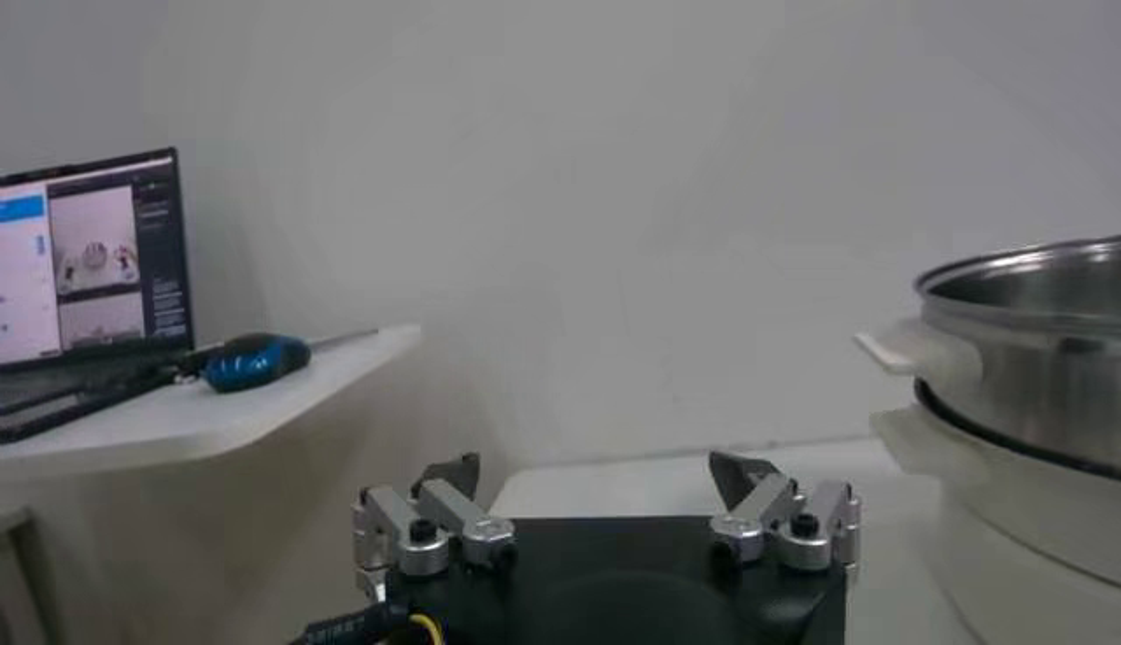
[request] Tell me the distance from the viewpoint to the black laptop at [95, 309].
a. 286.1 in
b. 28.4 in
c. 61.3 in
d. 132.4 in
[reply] b.
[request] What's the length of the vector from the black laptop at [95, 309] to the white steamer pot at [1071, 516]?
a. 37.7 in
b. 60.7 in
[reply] a.
